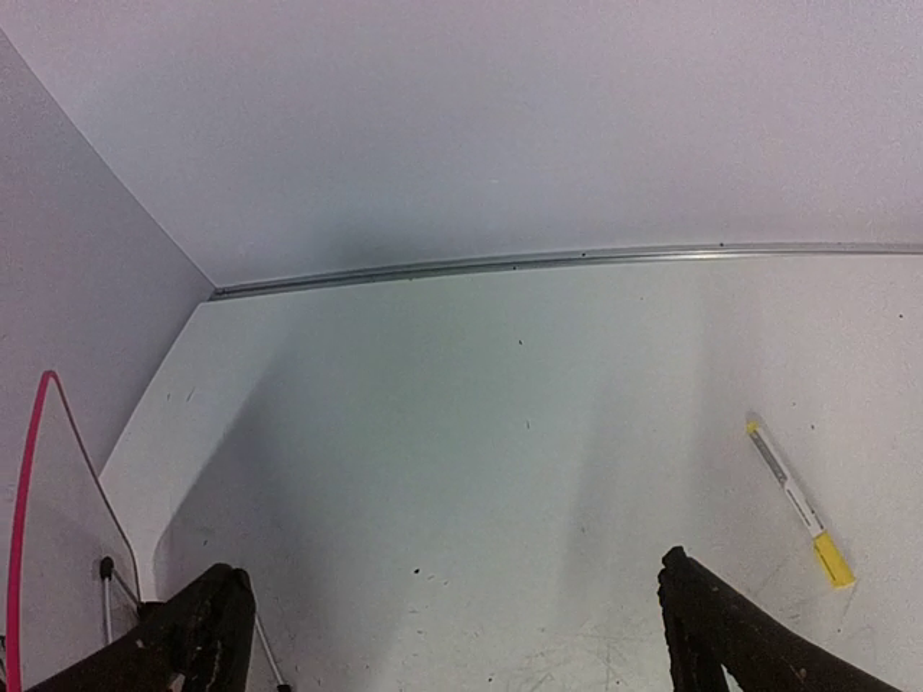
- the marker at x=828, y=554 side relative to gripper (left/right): right
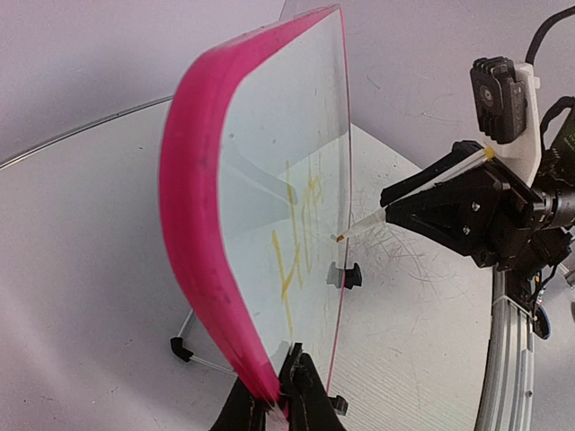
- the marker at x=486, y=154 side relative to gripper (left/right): right
